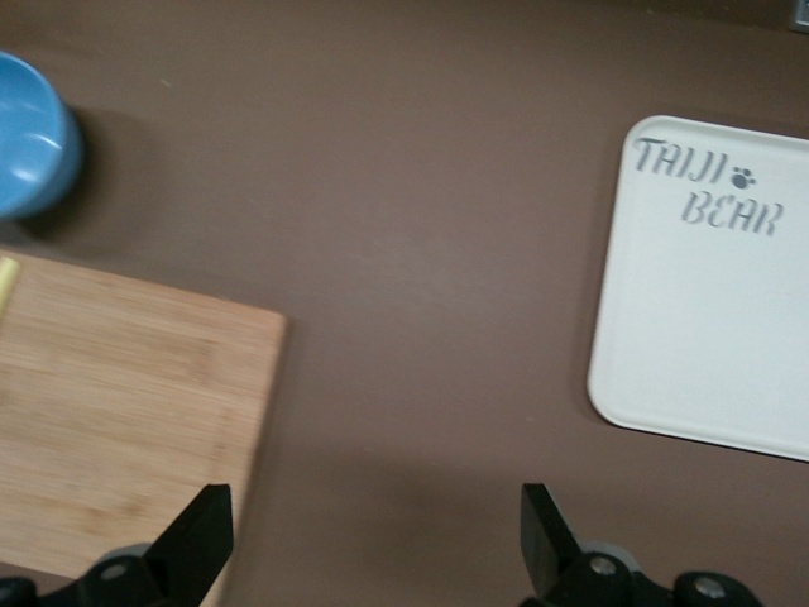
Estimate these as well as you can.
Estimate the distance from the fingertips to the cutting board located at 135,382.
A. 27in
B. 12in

B

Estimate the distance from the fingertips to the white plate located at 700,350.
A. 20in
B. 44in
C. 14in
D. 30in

C

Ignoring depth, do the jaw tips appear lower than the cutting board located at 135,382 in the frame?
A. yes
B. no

A

